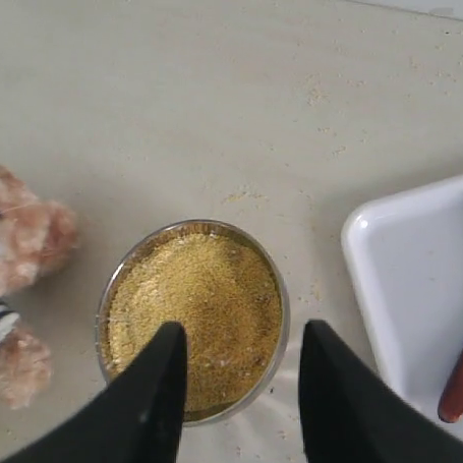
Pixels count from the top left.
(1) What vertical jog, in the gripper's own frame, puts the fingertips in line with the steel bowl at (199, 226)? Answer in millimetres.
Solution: 59 millimetres down.
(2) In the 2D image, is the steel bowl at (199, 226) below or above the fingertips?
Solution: Above.
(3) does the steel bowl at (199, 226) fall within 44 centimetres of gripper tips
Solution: Yes.
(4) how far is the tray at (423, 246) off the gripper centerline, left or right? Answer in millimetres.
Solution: 133 millimetres to the right.
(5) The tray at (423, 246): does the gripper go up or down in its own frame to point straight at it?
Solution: Down.
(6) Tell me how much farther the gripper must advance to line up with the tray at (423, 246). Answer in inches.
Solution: Approx. 9.3 inches.
